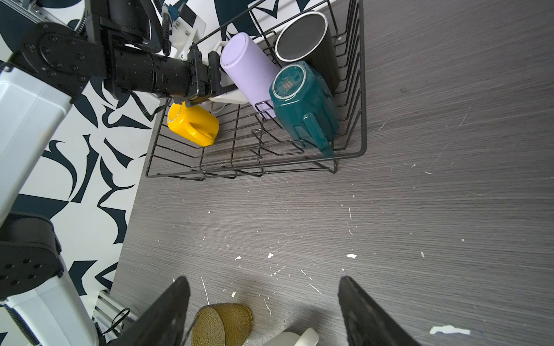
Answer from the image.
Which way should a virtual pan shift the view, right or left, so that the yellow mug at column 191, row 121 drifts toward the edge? Right
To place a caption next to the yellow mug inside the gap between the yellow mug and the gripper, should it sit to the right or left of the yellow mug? Right
